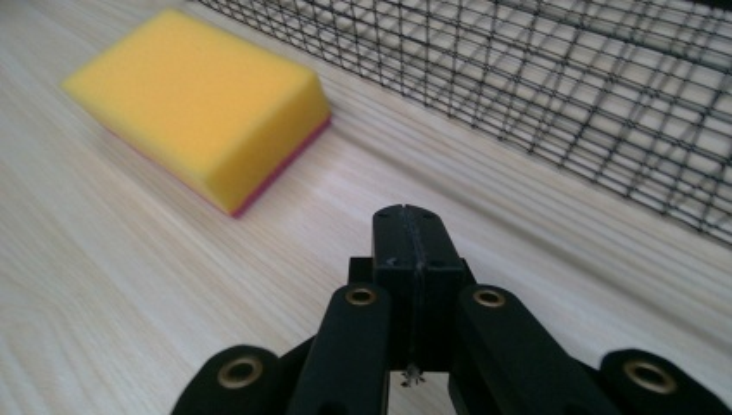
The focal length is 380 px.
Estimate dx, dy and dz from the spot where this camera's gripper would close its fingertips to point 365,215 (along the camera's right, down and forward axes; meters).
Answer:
(-0.009, -0.005, 0.045)

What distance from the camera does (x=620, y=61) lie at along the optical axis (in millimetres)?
180

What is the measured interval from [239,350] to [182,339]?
0.314 feet

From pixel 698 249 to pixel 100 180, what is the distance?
257 mm

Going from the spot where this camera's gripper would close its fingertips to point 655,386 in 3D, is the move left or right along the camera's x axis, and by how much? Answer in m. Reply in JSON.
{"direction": "right", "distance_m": 0.032}

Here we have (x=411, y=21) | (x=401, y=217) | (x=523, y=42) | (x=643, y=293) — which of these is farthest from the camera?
(x=411, y=21)

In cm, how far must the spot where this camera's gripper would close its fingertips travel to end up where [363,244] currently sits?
4.0

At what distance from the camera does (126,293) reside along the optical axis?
152 mm

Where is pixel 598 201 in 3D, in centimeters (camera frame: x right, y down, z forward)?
(9.2, -0.3, 14.7)

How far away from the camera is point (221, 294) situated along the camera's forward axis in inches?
5.78

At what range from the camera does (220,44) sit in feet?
0.582

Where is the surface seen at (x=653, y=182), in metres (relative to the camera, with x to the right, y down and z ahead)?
(0.115, -0.010, 0.148)

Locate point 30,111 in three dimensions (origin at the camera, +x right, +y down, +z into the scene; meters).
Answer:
(-0.197, -0.057, 0.219)

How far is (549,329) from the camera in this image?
126 mm

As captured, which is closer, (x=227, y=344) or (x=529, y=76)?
(x=227, y=344)

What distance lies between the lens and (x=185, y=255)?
0.158 meters

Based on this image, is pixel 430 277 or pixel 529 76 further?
pixel 529 76

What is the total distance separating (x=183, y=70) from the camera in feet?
0.559

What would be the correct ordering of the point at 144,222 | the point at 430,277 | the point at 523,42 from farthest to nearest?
the point at 523,42
the point at 144,222
the point at 430,277

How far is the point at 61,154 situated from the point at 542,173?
240 mm

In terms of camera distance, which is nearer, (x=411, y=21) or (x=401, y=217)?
(x=401, y=217)

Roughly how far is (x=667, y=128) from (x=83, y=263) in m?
0.259

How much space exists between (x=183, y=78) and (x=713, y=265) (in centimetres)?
22.1

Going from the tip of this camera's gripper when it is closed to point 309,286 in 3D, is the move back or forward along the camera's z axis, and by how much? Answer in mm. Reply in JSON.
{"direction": "forward", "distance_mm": 32}

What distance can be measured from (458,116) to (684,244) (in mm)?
101

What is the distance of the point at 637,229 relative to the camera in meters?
0.140

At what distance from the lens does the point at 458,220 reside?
0.151 meters
